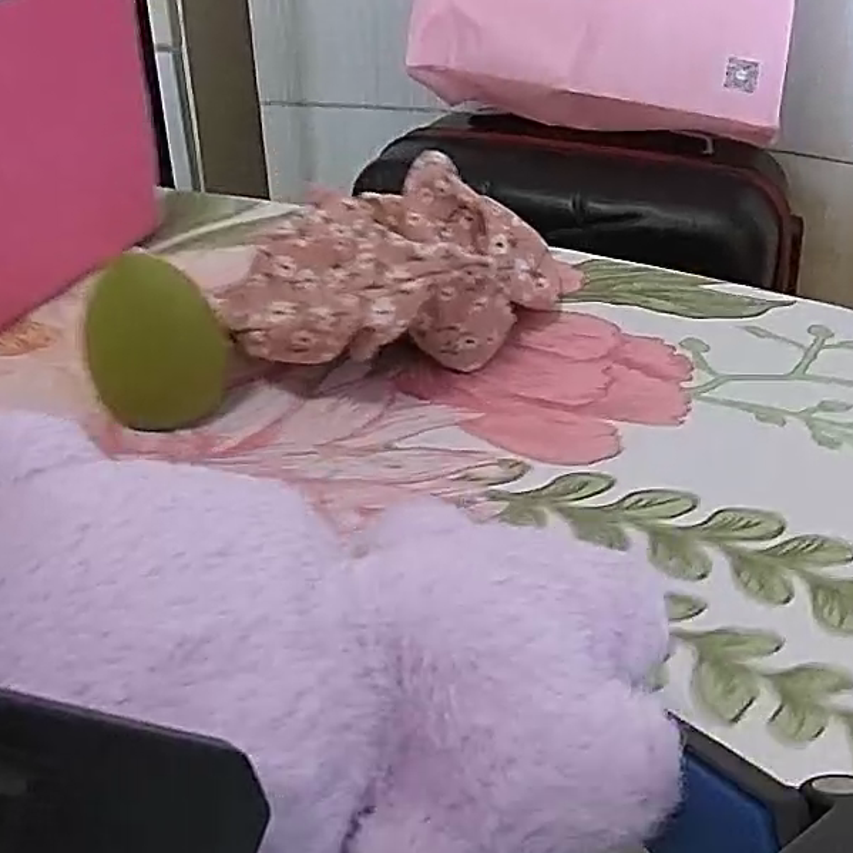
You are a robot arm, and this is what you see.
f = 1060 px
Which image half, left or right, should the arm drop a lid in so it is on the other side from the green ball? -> right
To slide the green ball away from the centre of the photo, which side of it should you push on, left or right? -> right
